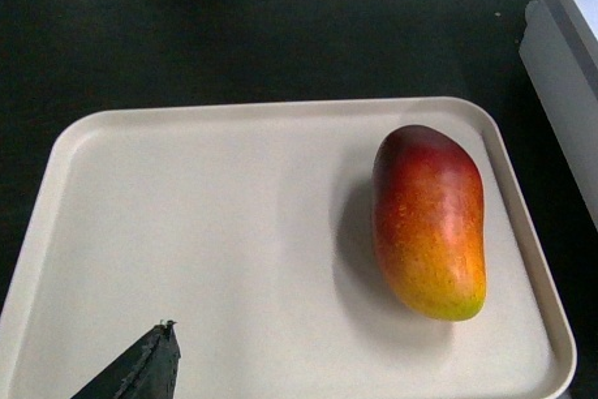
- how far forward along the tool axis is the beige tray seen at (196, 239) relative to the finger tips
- 19.2 cm
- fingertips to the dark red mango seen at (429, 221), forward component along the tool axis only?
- 14.7 cm
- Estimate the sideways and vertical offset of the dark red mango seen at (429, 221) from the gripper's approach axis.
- 3.7 cm to the right, 6.7 cm down
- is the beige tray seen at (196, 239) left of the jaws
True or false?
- true
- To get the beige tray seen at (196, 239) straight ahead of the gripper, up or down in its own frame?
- down
